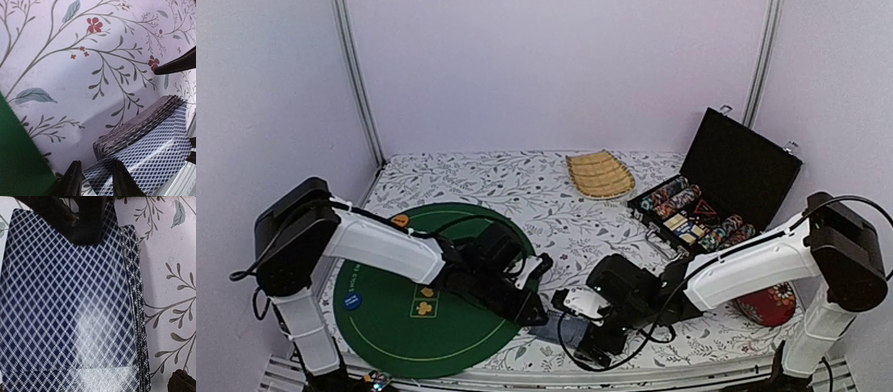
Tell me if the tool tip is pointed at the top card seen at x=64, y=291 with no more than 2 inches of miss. Nope
